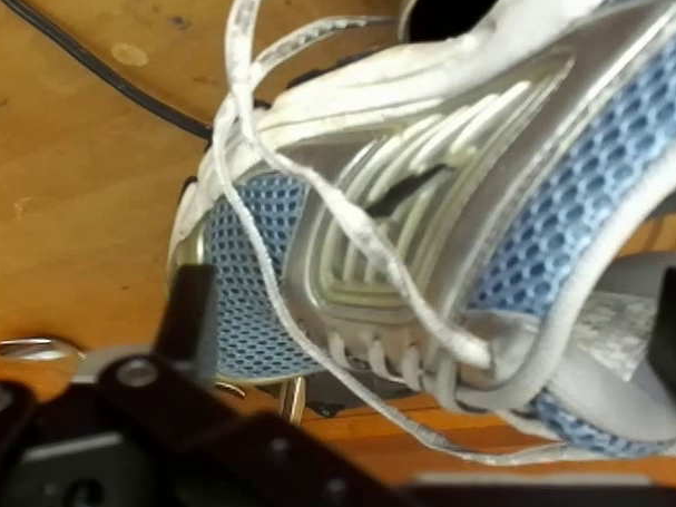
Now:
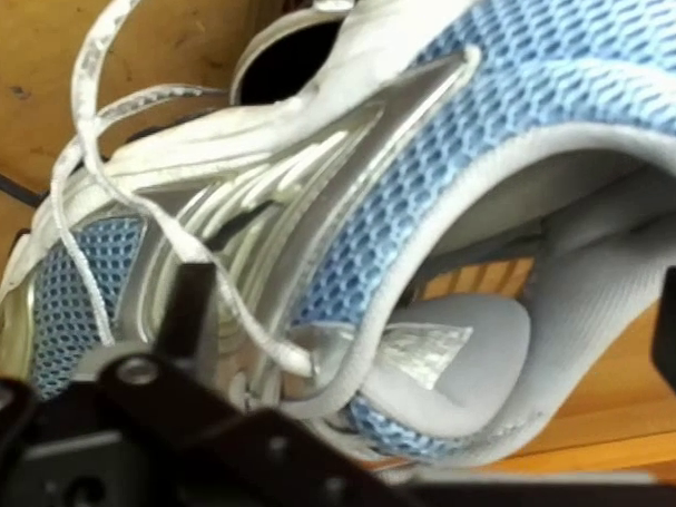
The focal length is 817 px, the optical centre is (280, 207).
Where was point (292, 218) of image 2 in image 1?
[466, 188]
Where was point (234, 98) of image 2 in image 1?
[402, 33]
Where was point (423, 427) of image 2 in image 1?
[620, 429]
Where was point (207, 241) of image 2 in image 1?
[372, 206]
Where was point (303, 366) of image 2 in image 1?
[481, 357]
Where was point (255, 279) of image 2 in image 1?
[426, 253]
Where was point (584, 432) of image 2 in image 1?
out of view
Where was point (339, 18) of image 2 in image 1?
out of view
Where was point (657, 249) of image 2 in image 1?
out of view
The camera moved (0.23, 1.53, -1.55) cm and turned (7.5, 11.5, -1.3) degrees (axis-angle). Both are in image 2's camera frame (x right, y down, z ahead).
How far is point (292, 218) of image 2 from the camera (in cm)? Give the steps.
In image 1: (466, 188)
Lens distortion: small
Corrected for the turn = (466, 188) rotated by (-7.5, -11.5, 1.3) degrees = (298, 297)
Disparity in y = 297 - 218 = 79 px
Pixels from centre = 297 - 207 = 90 px
Depth = (focal length * move down - pixels from centre * move ahead) / disparity = (817 * 1.53 - 90 * (-1.55)) / 79 = (1250.01 - (-139.5)) / 79 = 1389.51 / 79 = 17.6 cm
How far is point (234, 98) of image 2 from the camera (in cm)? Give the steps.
In image 1: (402, 33)
Lens distortion: small
Corrected for the turn = (402, 33) rotated by (-7.5, -11.5, 1.3) degrees = (239, 145)
Disparity in y = 145 - 98 = 47 px
Pixels from centre = 145 - 207 = -62 px
Depth = (focal length * move down - pixels from centre * move ahead) / disparity = (817 * 1.53 - (-62) * (-1.55)) / 47 = (1250.01 - 96.1) / 47 = 1153.91 / 47 = 24.6 cm
